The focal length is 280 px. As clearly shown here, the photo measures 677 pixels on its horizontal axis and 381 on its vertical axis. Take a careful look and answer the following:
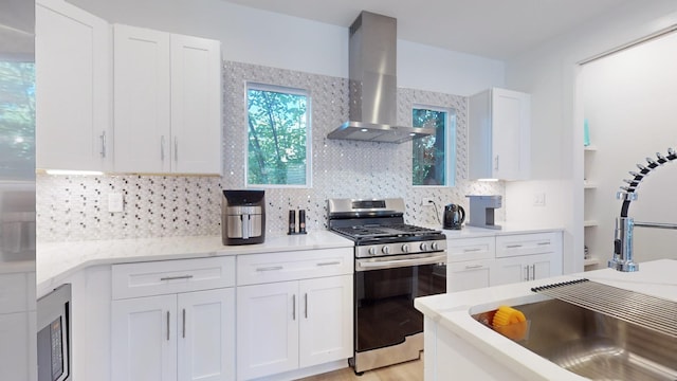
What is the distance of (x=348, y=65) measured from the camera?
8.57ft

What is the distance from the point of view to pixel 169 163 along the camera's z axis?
6.04 feet

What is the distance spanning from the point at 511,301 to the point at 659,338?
0.39 metres

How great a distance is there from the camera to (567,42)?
268cm

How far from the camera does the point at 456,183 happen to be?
10.1 ft

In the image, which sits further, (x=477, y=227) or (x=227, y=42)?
(x=477, y=227)

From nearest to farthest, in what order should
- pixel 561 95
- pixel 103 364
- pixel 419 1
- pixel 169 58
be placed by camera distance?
pixel 103 364 → pixel 169 58 → pixel 419 1 → pixel 561 95

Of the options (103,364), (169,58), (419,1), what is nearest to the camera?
(103,364)

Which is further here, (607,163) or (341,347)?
(607,163)

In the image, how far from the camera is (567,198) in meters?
2.67

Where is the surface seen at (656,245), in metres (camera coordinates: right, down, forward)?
(2.97, 0.51, 2.60)

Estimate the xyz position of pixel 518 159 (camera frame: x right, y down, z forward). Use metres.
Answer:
(1.93, -0.33, 2.99)

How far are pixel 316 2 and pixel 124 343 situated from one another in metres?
2.63

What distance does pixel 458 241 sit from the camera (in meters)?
2.29

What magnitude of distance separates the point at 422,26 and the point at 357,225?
195 centimetres

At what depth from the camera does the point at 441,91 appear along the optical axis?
302 centimetres

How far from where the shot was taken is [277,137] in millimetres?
2482

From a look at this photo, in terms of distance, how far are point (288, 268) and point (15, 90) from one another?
1.54 m

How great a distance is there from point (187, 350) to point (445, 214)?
224cm

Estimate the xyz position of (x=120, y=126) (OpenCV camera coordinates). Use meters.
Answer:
(-1.37, -0.40, 1.75)

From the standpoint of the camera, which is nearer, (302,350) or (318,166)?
(302,350)

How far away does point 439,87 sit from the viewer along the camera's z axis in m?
3.01

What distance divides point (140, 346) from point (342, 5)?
2719 mm
